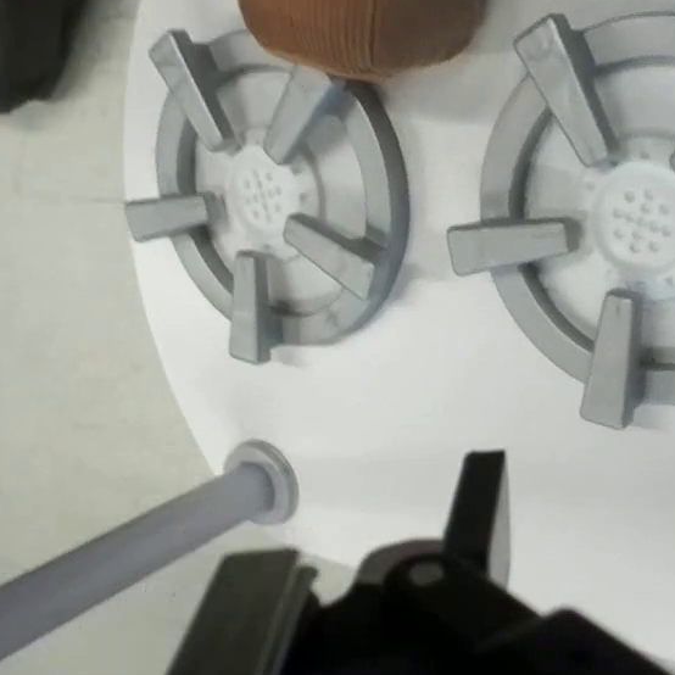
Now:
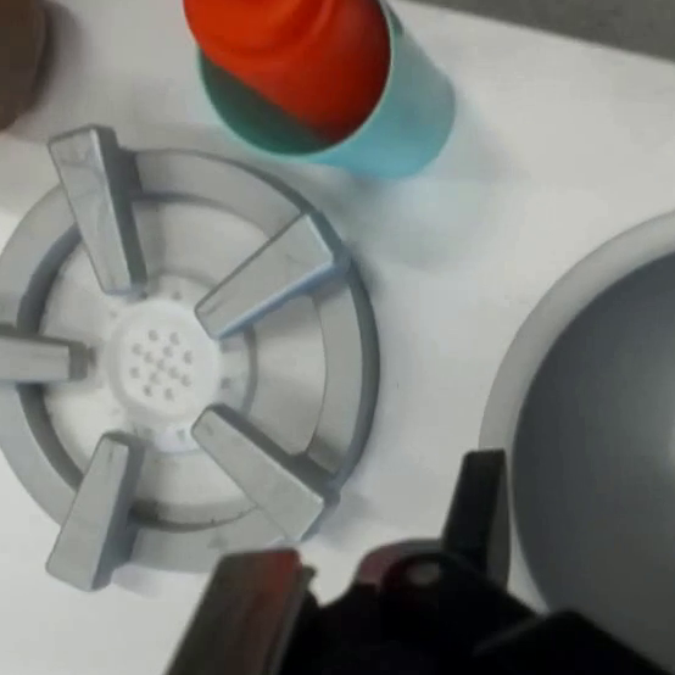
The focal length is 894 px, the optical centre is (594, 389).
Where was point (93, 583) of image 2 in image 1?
[621, 421]
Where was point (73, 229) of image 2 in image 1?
[542, 118]
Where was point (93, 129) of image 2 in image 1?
[549, 19]
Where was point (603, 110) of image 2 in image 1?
out of view
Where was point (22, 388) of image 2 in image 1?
[523, 269]
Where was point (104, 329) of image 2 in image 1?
[584, 202]
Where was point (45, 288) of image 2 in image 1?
[522, 179]
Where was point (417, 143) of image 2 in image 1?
out of view
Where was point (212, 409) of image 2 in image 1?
out of view
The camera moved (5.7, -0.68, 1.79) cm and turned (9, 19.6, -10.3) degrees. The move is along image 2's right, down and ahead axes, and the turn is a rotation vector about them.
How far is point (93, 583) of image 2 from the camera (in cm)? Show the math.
Same point in image 1: (621, 421)
Lens distortion: small
With the camera's turn undone = (621, 421) rotated by (-9, -19.6, 10.3) degrees = (284, 545)
Shift in x = 284 − 93 = 191 px
Pixels from centre = 284 − 594 = -310 px
Depth = (focal length × move right − pixels from centre × move ahead) ÷ shift = (894 × 5.7 − (-310) × 1.79) ÷ 191 = (5095.8 − (-554.9)) ÷ 191 = 5650.7 ÷ 191 = 29.6 cm
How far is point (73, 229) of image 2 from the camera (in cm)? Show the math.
Same point in image 1: (542, 118)
Lens distortion: small
With the camera's turn undone = (542, 118) rotated by (-9, -19.6, 10.3) degrees = (266, 219)
Shift in x = 266 − 73 = 193 px
Pixels from centre = 266 − 594 = -328 px
Depth = (focal length × move right − pixels from centre × move ahead) ÷ shift = (894 × 5.7 − (-328) × 1.79) ÷ 193 = (5095.8 − (-587.12)) ÷ 193 = 5682.92 ÷ 193 = 29.4 cm
